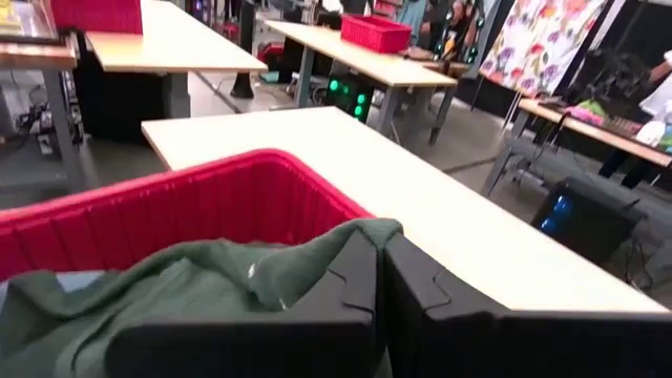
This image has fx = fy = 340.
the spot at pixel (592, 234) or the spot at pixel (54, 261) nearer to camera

The spot at pixel (54, 261)

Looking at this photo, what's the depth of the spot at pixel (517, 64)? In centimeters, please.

Approx. 471 cm

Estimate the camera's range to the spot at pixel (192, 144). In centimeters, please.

Approx. 94 cm

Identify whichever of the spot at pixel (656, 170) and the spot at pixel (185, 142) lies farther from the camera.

The spot at pixel (656, 170)

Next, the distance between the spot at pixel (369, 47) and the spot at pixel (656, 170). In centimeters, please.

Approx. 234 cm

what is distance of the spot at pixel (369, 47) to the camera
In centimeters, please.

Approx. 320 cm

